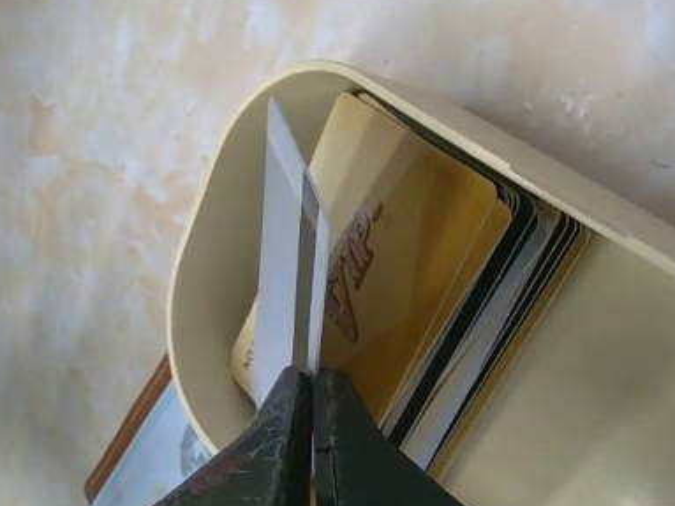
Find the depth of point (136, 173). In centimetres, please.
approx. 30.5 centimetres
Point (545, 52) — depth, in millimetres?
approx. 181 millimetres
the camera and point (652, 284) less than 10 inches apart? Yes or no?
yes
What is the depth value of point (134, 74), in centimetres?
approx. 30.8 centimetres
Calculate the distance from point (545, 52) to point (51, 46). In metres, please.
approx. 0.262 metres
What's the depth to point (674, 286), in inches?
approx. 6.2 inches
